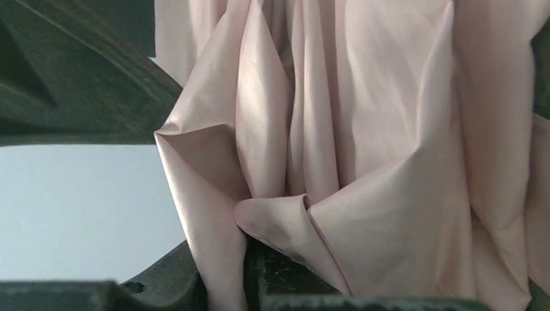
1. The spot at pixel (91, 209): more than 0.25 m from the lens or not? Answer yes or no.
Yes.
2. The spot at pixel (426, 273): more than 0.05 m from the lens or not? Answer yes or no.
Yes.
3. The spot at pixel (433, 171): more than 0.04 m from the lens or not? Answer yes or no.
Yes.
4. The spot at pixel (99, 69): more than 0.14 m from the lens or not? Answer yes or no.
No.
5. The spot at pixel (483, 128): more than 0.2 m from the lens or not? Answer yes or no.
No.
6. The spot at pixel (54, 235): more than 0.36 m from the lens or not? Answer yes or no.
Yes.
